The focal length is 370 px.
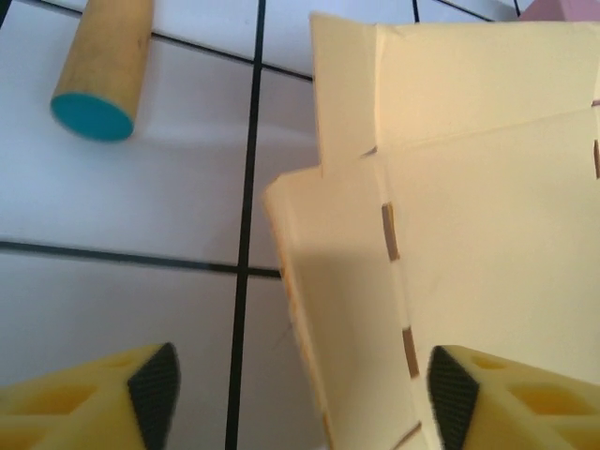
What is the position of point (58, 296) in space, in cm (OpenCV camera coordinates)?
(-7.6, 2.2, 11.6)

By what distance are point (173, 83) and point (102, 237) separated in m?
0.072

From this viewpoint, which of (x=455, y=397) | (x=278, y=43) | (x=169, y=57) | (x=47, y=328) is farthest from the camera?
(x=278, y=43)

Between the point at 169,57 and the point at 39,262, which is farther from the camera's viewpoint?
the point at 169,57

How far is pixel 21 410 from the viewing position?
6.3cm

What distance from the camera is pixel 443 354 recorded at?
0.085 metres

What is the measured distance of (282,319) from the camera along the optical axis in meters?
0.139

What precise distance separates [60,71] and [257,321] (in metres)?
0.120

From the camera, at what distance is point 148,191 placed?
0.137 metres

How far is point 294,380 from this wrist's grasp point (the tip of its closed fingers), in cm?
4.5

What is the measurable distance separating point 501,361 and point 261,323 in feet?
0.265

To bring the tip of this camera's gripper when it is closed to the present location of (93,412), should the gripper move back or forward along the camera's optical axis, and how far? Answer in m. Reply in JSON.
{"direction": "back", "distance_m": 0.033}

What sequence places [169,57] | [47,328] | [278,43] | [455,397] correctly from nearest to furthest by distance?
[455,397] < [47,328] < [169,57] < [278,43]

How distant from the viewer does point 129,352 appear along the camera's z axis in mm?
86

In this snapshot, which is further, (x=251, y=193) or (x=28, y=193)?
(x=251, y=193)

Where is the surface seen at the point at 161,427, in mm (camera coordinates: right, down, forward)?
(-32, 47, 87)

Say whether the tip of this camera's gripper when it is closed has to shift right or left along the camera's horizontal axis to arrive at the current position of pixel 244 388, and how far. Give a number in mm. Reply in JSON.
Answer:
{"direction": "left", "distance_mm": 20}

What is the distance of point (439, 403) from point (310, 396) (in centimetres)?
5.7

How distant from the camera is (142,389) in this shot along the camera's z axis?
0.250 ft

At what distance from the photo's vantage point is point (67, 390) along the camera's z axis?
0.233 feet

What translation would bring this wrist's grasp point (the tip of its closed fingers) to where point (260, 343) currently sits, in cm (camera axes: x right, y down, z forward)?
(-1.5, 0.8, 4.0)

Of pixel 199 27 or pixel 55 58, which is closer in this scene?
pixel 55 58

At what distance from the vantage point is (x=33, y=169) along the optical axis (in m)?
0.125

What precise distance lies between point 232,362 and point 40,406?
2.63 inches

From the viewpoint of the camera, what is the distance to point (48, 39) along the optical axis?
0.142m

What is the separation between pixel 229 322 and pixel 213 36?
0.130 metres

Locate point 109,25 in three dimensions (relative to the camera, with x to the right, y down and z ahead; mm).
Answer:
(-66, -70, 128)
